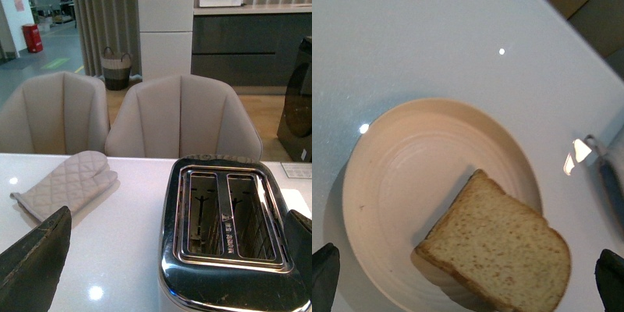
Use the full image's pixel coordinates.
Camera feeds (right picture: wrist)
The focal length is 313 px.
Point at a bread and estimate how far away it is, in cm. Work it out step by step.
Pixel: (500, 249)
Edges: (448, 210), (560, 298)
Span in the image = sqrt((560 - 448)^2 + (298 - 210)^2) = 142 px
True span: about 13.7 cm
Distance = focal length * true span / span in the image = 313 * 13.7 / 142 = 30.2 cm
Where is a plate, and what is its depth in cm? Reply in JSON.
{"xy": [399, 172], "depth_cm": 31.9}
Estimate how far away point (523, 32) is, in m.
0.477
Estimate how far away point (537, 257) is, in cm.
31.0
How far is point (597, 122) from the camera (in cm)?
49.4
